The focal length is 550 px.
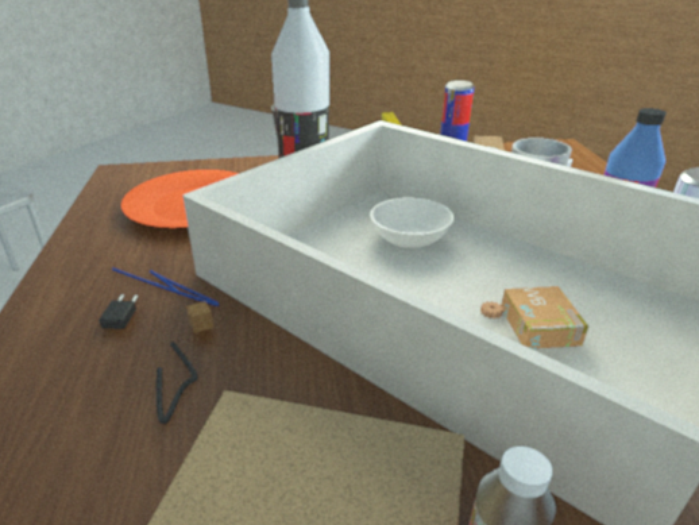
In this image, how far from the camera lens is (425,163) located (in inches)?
35.86

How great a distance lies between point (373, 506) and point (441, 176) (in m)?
0.60

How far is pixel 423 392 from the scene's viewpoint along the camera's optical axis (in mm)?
529

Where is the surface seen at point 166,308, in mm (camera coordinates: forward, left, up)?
(688, 237, -59)

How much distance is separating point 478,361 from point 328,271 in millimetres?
175

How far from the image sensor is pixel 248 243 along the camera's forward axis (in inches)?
25.06

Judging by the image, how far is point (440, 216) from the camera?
854 mm

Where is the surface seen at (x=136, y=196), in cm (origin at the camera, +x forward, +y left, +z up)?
(95.4, 37.7, 11.7)

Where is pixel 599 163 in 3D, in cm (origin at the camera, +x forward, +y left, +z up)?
(111.8, -47.7, 18.5)

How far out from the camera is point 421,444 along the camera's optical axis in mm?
470

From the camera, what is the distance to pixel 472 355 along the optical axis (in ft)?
1.54

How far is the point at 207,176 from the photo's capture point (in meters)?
1.03

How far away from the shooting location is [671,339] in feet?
2.12

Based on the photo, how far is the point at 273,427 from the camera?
48.2 cm
